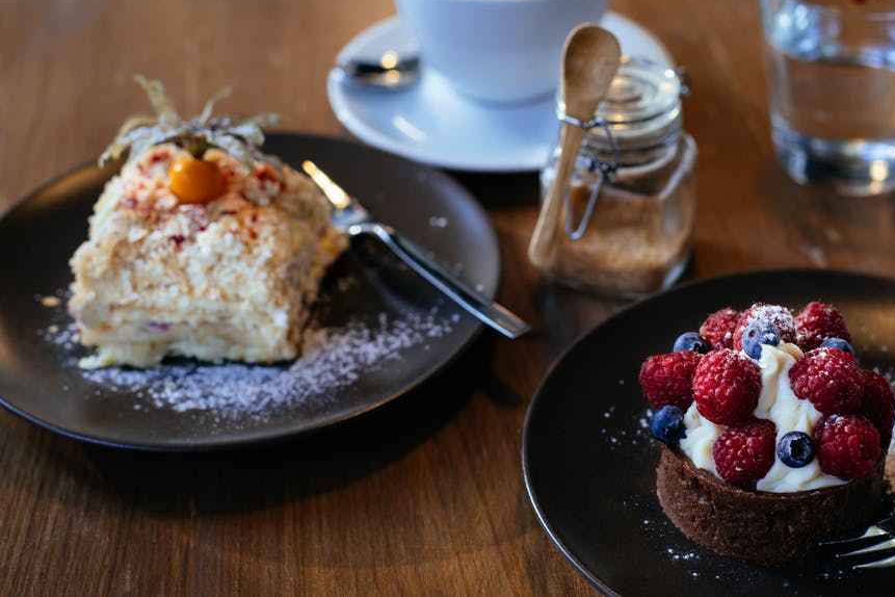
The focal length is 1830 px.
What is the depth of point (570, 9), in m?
0.80
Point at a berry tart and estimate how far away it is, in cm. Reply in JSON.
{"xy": [768, 433], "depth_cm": 59.8}
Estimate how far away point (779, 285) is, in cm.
70.8
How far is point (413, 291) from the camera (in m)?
0.73
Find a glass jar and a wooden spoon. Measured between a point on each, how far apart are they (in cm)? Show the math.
Glass jar: at (628, 187), depth ≈ 73.0 cm
Wooden spoon: at (581, 106), depth ≈ 70.8 cm
Difference in the image plane ≈ 3.5 cm
Depth difference = 73.0 − 70.8 = 2.2 cm
Total distance = √(difference in the image plane² + depth difference²) = √(3.5² + 2.2²) = 4.1 cm
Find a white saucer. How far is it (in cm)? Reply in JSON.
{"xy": [455, 114], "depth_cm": 84.2}
